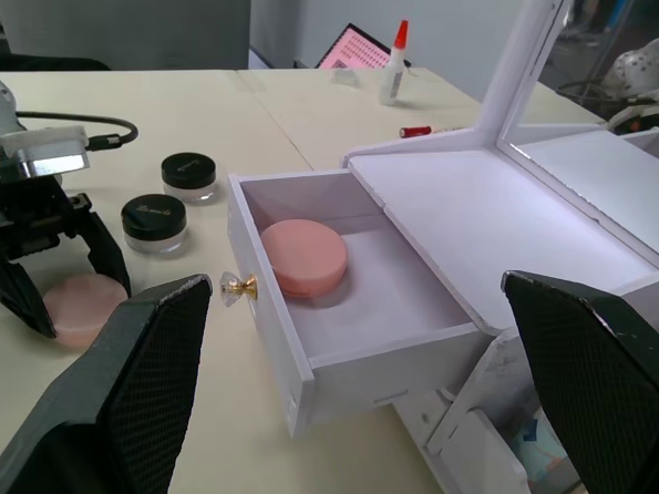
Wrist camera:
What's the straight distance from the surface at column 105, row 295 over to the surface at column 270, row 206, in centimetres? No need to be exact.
14 cm
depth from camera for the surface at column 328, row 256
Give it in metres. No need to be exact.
0.26 m
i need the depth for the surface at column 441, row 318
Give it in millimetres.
254 mm
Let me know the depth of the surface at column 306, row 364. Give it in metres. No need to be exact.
0.17 m
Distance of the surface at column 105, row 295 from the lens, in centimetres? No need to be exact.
31 cm
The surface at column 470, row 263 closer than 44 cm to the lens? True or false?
true
